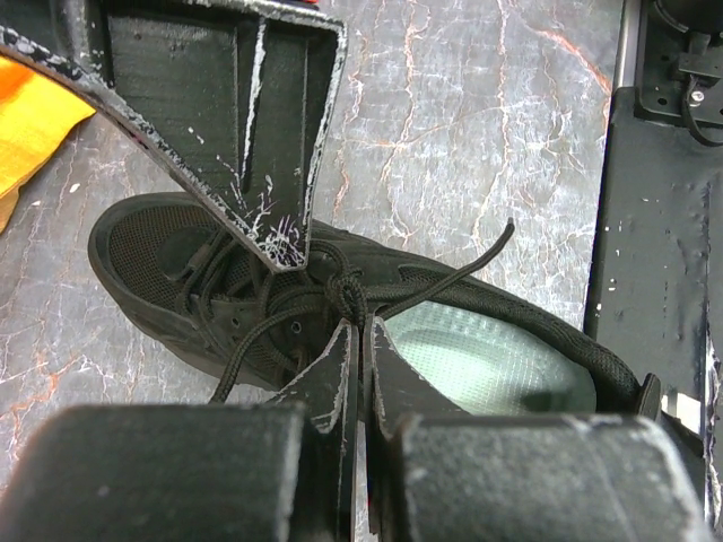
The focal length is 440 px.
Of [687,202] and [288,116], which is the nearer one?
[288,116]

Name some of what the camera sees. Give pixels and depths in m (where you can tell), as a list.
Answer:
- pale insole (486, 363): 0.206 m
- laces (350, 296)

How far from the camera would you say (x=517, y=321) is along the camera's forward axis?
0.174m

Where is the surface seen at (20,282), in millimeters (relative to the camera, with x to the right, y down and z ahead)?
(-227, 7, 286)

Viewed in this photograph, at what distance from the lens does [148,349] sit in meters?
0.267

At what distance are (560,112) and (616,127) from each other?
1.52 inches

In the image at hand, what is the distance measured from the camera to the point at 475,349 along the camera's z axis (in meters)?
0.209

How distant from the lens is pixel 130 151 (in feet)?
1.044

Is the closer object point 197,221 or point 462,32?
point 197,221

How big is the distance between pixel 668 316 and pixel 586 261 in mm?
55

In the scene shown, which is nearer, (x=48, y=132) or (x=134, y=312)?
(x=134, y=312)

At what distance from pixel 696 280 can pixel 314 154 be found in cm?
25.3

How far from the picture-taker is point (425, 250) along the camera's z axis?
0.926 ft

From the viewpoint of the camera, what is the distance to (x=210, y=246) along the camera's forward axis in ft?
0.654

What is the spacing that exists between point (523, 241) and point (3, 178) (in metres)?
0.342

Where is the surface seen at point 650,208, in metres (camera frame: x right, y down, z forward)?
(0.182, -0.042, 0.284)

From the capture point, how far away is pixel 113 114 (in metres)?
0.101

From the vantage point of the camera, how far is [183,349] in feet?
0.751
